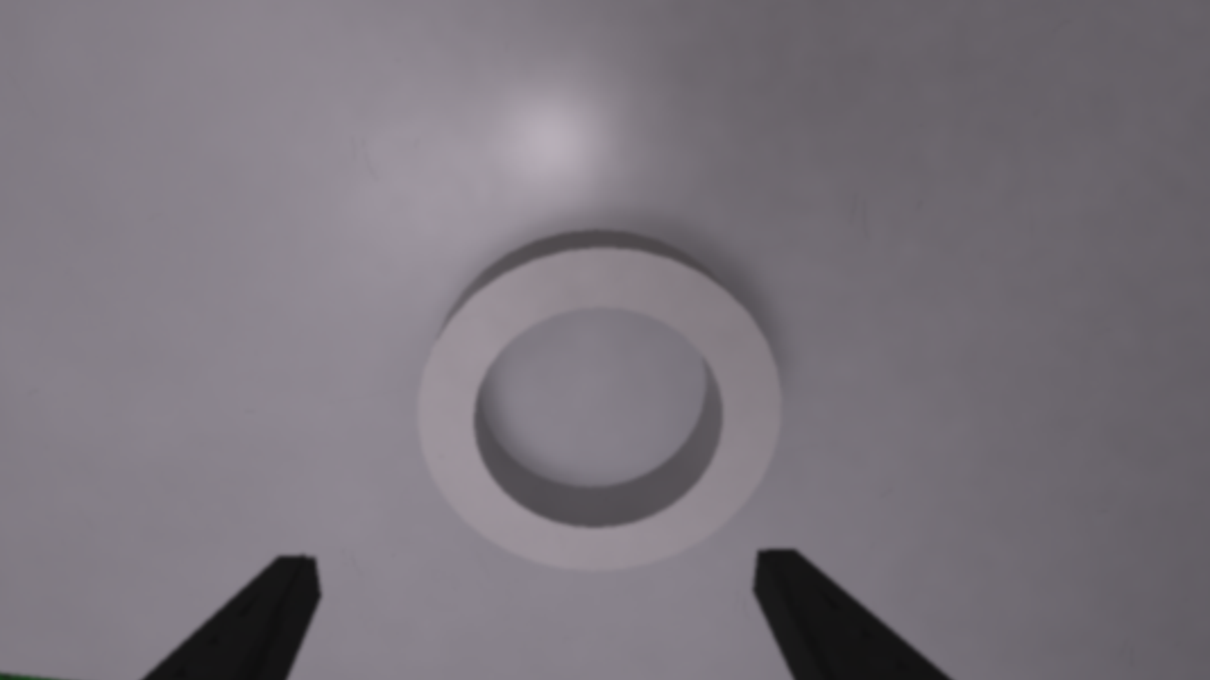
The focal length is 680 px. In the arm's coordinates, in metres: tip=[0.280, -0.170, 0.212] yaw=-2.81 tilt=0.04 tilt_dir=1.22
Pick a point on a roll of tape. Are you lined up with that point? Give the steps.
Roll of tape: at (635, 504)
Spot straight below the gripper: (540, 307)
Gap right in the picture: about 0.031 m
Gap up in the picture: about -0.066 m
Picture right, in the arm's axes = (cos(yaw), sin(yaw)) = (cos(-2.81), sin(-2.81)) = (-0.946, -0.326)
Picture up, in the arm's axes = (-sin(yaw), cos(yaw)) = (0.326, -0.946)
Move = gap right * picture right + gap up * picture up = 0.031 * (-0.946, -0.326) + (-0.066) * (0.326, -0.946) = (-0.051, 0.052) m
Goal = tip + move = (0.280, -0.170) + (-0.051, 0.052) = (0.229, -0.118) m
Length of the move = sqrt((-0.051)^2 + 0.052^2) = 0.073 m
Lined up (within 0.02 m)? 0.073 >= 0.02, so no
